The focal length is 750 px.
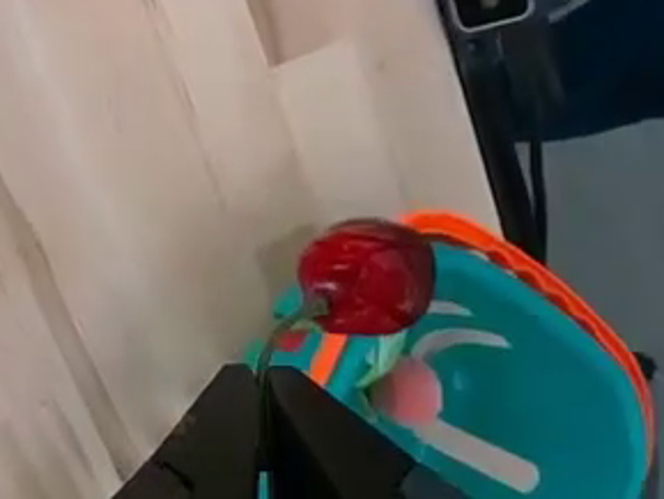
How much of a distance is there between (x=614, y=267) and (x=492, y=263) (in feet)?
5.22

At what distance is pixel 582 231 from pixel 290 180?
4.844 feet

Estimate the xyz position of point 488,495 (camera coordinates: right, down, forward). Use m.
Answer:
(0.073, 0.118, 0.368)

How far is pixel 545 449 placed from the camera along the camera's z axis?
1.169ft

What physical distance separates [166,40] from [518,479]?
0.833 feet

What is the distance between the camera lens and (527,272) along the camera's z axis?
297mm

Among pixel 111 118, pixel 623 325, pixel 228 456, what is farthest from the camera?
pixel 623 325

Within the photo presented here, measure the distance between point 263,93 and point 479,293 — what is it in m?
0.12

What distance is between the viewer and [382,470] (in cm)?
7.4

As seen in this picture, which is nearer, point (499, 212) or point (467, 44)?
point (467, 44)

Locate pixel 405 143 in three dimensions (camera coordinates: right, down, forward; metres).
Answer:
(0.033, -0.050, 0.369)

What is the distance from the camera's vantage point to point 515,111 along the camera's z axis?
0.39m

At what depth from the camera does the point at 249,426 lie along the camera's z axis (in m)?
0.08

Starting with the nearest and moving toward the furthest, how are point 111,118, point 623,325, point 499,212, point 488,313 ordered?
point 111,118, point 488,313, point 499,212, point 623,325

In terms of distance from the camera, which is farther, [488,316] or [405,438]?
[405,438]

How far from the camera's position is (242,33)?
31.9 cm

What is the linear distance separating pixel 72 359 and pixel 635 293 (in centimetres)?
171.5

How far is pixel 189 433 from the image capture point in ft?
0.26

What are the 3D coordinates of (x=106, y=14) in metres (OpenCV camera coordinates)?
(-0.090, -0.093, 0.288)

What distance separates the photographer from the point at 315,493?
0.08 m

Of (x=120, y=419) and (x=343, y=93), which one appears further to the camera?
(x=343, y=93)

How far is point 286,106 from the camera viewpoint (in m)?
0.33

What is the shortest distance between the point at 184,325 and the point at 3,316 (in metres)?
0.08
